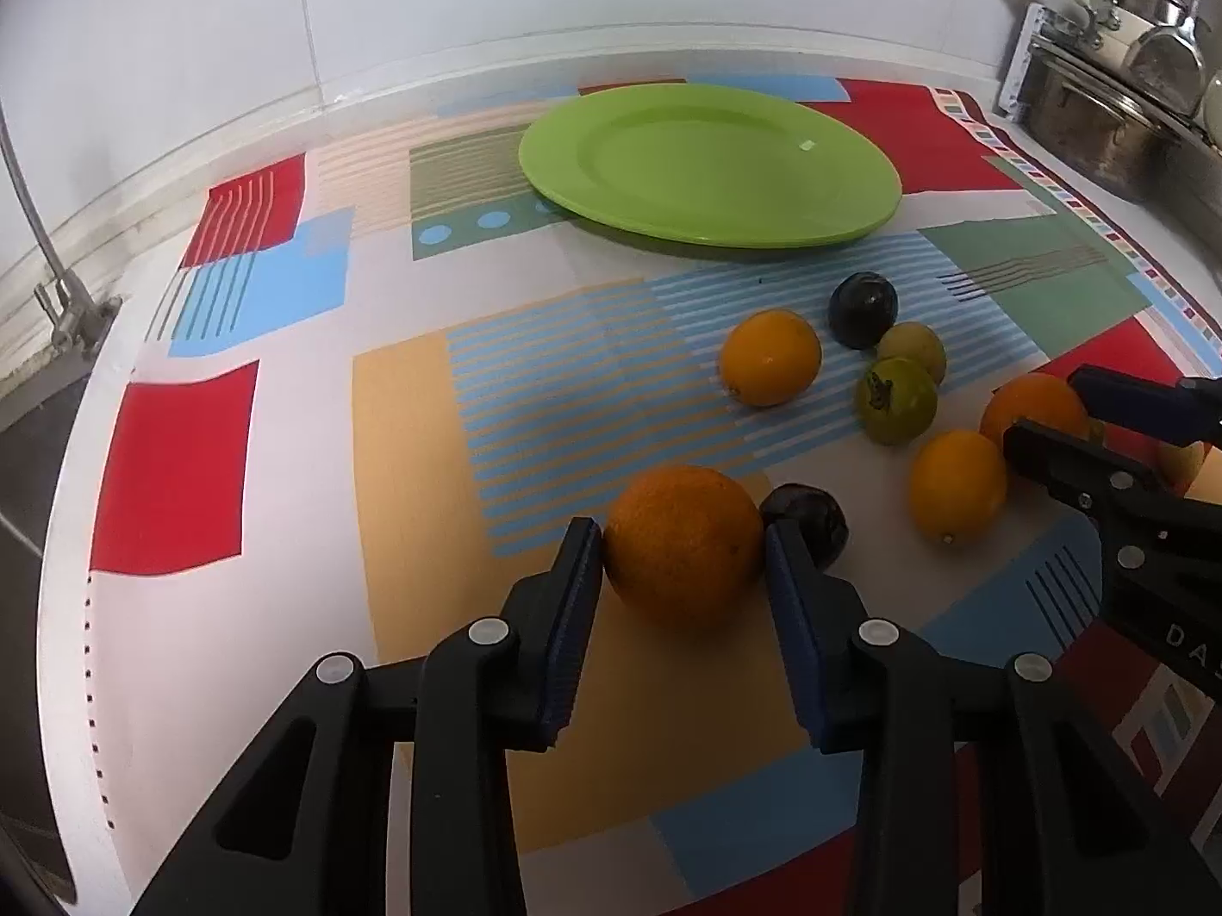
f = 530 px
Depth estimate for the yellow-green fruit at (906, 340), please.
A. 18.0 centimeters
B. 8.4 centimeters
A.

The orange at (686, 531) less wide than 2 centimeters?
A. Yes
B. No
B.

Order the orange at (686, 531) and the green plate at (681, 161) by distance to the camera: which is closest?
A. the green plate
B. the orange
B.

